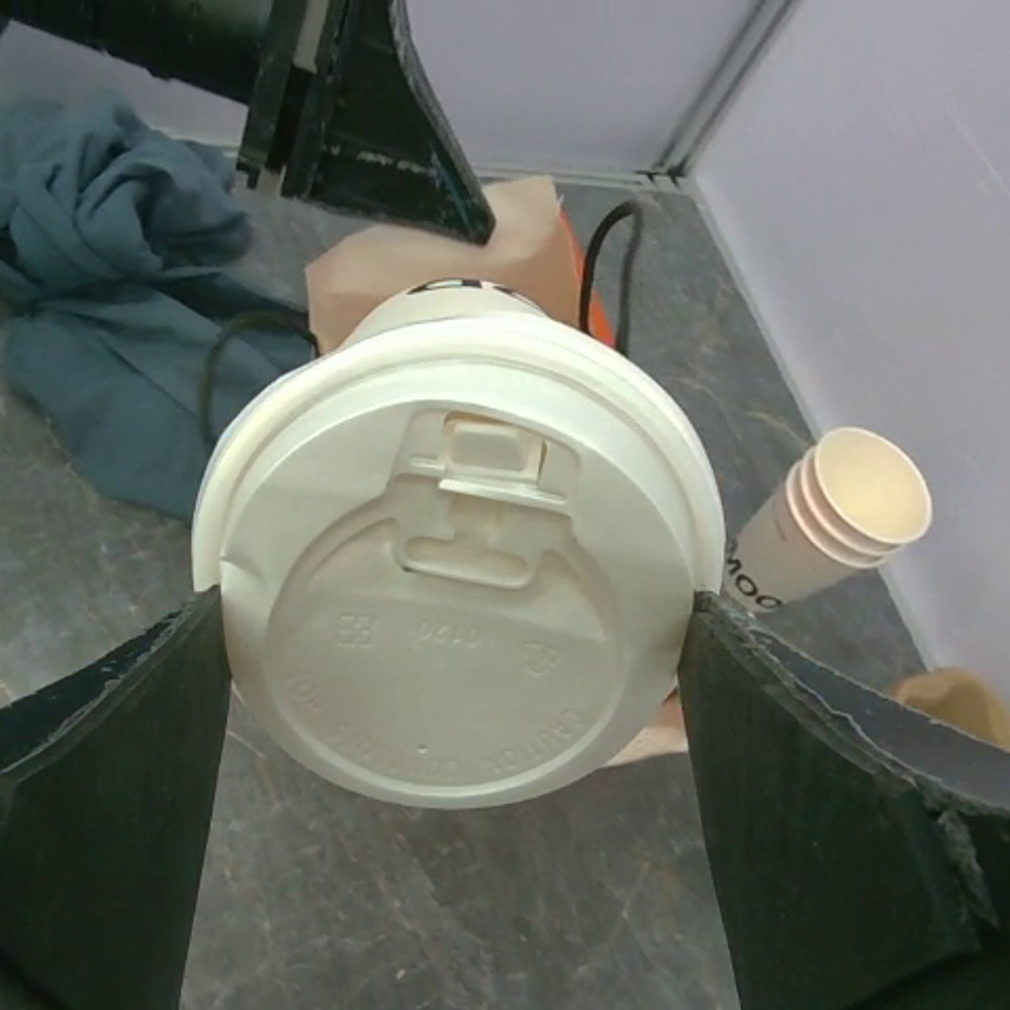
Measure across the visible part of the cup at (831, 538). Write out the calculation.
True size ≈ 7.5 cm
Edge pixels: (779, 486), (861, 568)
Size in pixels = √((861 − 779)² + (568 − 486)²) = 116 px
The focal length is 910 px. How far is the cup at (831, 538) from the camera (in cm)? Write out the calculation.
Depth = focal length × true size ÷ size in pixels = 910 × 7.5 ÷ 116 = 58.8 cm
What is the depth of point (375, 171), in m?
0.35
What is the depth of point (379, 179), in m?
0.36
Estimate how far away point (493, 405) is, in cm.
12.4
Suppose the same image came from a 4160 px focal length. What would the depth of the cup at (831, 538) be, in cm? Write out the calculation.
Depth = focal length × true size ÷ size in pixels = 4160 × 7.5 ÷ 116 = 269.0 cm
